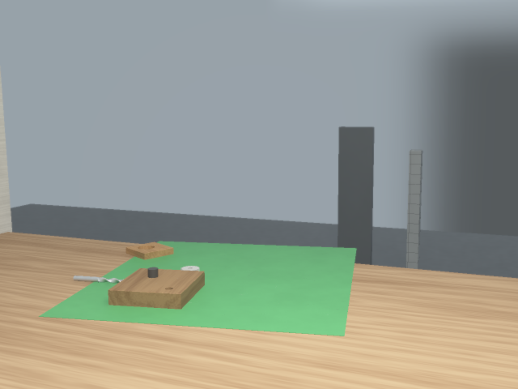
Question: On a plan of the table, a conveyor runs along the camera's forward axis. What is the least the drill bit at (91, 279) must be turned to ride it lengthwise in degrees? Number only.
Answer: 77

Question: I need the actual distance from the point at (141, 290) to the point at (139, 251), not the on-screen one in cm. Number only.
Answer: 25.1

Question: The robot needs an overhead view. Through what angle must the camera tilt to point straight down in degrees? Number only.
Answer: 82

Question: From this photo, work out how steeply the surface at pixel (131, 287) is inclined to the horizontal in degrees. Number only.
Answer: 1

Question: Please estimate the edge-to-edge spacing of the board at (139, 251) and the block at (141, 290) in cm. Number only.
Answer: 12.6

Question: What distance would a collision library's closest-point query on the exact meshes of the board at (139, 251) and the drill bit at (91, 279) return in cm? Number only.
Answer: 12.8

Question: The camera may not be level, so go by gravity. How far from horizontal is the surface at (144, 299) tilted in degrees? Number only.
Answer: 90

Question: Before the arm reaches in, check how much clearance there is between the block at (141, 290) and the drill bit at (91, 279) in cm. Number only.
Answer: 1.0

